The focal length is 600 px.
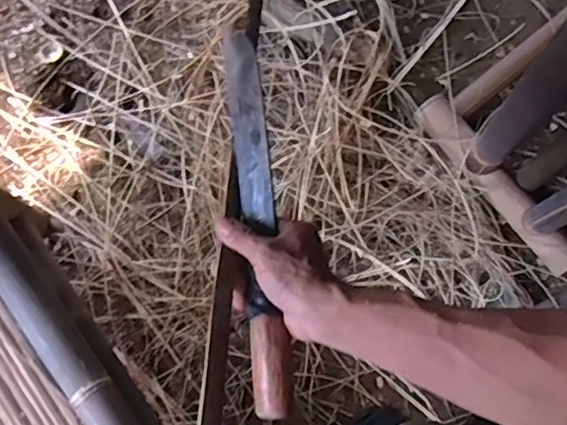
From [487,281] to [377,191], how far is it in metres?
0.303

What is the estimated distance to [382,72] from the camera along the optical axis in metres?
1.373

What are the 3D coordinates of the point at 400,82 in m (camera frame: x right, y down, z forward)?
(0.269, -0.300, 1.367)

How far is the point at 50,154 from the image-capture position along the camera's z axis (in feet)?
4.615

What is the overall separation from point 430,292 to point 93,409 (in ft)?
2.335

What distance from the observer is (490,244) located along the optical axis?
1.277 metres

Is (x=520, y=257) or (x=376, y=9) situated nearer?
(x=520, y=257)

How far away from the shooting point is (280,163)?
51.56 inches

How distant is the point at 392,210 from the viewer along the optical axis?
4.302ft

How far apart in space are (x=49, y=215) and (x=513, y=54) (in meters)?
1.103

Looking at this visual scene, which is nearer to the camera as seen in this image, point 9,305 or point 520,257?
point 9,305

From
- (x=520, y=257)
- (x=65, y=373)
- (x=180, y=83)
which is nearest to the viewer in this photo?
(x=65, y=373)

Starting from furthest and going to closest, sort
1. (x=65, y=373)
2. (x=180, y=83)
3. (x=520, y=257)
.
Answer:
(x=180, y=83) → (x=520, y=257) → (x=65, y=373)

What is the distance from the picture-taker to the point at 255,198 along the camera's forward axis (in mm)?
524

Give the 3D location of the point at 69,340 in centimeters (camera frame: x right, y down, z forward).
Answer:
(-35.8, 21.3, 102.0)

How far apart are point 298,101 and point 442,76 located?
35.1 centimetres

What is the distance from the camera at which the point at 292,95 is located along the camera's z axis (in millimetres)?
1356

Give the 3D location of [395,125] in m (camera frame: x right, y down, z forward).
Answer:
(0.253, -0.196, 1.341)

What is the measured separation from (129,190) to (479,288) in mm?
802

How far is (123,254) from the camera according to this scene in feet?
4.274

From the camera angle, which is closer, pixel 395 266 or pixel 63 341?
pixel 63 341

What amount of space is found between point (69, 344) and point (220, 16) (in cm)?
86.3

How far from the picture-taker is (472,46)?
4.734ft
